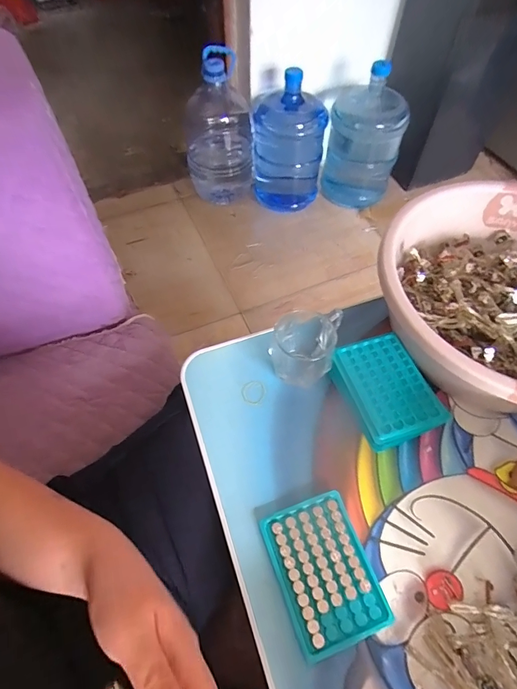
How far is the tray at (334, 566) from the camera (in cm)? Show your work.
Edges: (289, 507), (351, 647)
Physical size: about 15.7 cm
Size in pixels = sqrt((351 - 289)^2 + (647 - 507)^2) = 153 px
Focal length: about 390 px
Distance from the camera = focal length * physical size / size in pixels = 390 * 15.7 / 153 = 40.0 cm
